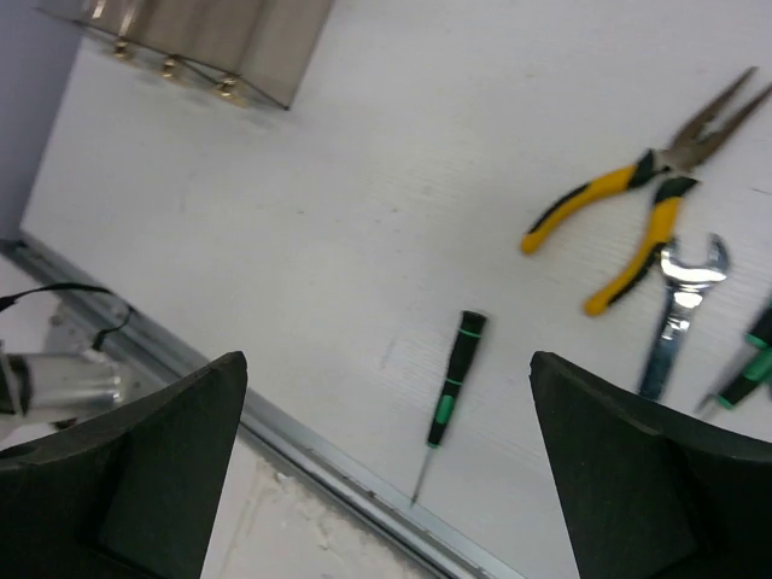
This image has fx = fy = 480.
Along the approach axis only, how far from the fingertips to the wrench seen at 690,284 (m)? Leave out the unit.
0.102
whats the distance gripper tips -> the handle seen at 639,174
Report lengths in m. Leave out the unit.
0.220
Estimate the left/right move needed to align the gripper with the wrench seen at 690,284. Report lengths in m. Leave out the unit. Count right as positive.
0.176
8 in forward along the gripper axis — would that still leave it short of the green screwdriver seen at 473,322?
no
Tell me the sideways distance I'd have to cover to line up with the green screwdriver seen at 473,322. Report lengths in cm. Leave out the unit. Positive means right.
5.8
